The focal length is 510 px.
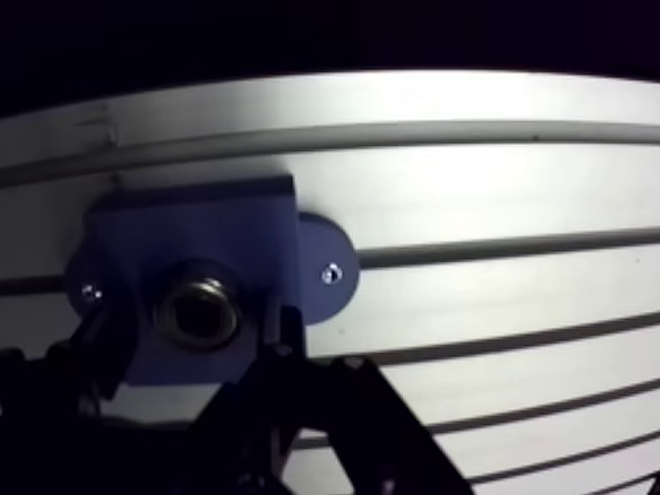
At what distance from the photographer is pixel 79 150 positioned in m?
0.17

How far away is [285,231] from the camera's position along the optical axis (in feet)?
0.55

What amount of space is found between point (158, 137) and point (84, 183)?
3.6 centimetres

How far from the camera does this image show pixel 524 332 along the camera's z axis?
0.23m

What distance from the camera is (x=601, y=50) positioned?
17.9 centimetres

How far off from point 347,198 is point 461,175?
46 millimetres

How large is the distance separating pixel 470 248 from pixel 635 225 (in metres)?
0.09

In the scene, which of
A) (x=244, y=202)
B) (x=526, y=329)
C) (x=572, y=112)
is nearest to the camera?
(x=244, y=202)

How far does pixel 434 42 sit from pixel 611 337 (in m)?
0.18

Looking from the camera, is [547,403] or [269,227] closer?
[269,227]

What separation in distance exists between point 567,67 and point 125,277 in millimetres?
190

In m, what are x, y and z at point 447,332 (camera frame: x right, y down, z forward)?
(0.053, 0.038, 0.220)

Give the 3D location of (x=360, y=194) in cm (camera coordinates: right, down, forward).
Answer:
(1.2, -2.0, 19.1)

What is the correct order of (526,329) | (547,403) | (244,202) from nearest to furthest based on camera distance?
(244,202)
(526,329)
(547,403)

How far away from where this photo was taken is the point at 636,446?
27.9 cm

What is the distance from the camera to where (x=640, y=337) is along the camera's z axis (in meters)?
0.24

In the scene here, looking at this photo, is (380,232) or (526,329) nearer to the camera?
(380,232)

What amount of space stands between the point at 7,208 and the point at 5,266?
0.03 metres

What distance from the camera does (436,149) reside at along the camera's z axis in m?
0.19

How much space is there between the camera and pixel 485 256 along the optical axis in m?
0.21

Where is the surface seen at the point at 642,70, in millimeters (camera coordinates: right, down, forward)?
(140, -78, 183)

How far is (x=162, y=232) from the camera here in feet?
0.54

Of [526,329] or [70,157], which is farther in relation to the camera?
[526,329]
